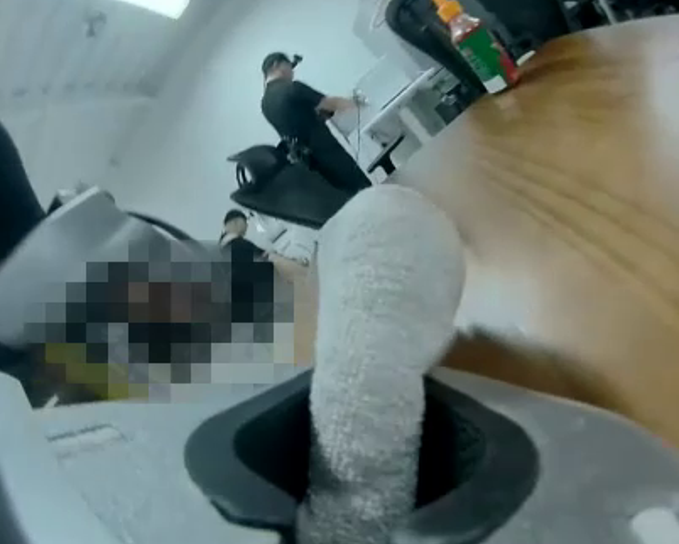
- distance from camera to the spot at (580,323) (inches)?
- 3.8 inches
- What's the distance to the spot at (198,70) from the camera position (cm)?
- 212.4 centimeters
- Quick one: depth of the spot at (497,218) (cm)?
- 18.9 centimeters
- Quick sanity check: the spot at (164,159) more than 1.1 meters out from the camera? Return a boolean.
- true
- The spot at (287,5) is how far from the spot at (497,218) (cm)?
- 305.1 centimeters
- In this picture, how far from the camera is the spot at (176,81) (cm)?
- 219.7 centimeters
